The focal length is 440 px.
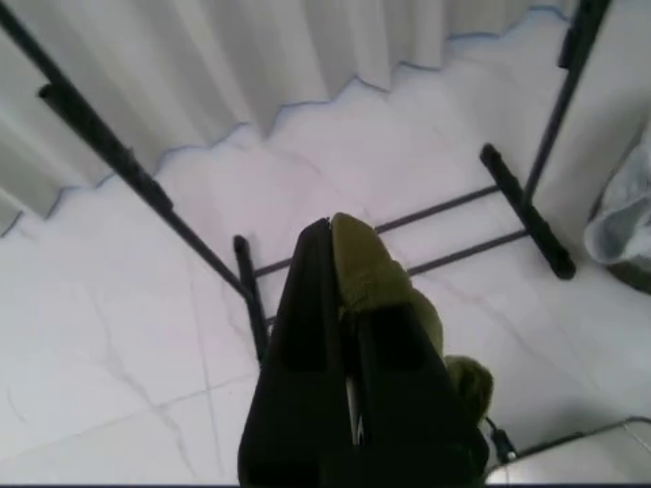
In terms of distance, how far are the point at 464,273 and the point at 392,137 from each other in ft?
1.555

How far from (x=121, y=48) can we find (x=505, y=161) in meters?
1.059

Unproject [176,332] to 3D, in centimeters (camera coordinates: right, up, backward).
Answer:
(-39.5, -23.7, -114.1)

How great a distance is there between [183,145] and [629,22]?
4.661 ft

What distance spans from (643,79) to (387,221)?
816 millimetres

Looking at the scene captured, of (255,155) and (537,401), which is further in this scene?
(255,155)

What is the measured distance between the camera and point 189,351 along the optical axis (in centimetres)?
110.9

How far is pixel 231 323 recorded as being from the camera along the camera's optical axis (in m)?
1.127

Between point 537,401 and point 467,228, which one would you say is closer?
point 537,401

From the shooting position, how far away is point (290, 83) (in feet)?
4.447

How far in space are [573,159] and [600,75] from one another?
1.031 feet

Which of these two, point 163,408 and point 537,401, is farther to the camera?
point 163,408

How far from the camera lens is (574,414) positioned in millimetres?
900

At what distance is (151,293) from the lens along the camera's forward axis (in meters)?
1.214

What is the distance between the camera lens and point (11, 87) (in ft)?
3.511

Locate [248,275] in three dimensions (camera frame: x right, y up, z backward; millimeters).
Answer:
(-202, -85, -1149)

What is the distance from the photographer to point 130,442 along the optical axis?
1024mm

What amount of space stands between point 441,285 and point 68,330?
103.7 centimetres

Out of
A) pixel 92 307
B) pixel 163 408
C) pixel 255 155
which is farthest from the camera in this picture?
pixel 255 155

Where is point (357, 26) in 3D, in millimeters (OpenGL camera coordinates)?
(90, 617, -1244)

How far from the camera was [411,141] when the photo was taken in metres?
1.299

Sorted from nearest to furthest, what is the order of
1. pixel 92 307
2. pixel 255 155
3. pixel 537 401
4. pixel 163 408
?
1. pixel 537 401
2. pixel 163 408
3. pixel 92 307
4. pixel 255 155

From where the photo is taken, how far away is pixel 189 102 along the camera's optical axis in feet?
4.141
